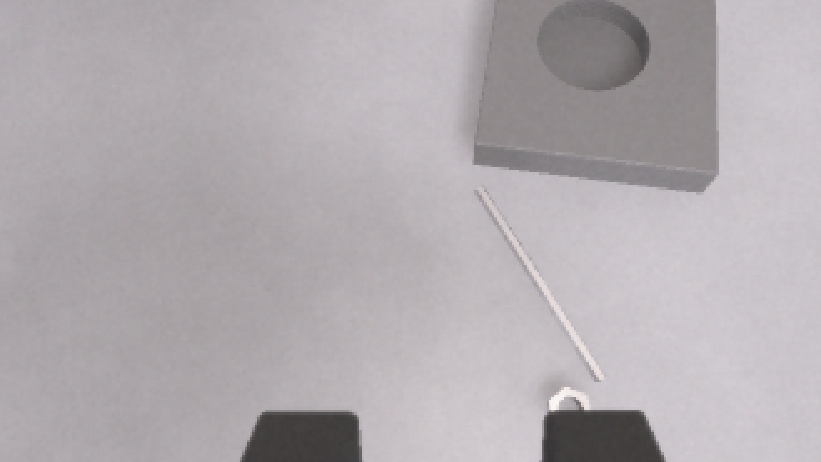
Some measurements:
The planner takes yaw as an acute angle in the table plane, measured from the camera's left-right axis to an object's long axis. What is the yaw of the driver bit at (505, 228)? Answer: 62 deg
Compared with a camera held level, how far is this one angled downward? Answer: 68 deg
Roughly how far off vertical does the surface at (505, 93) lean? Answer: 90 deg
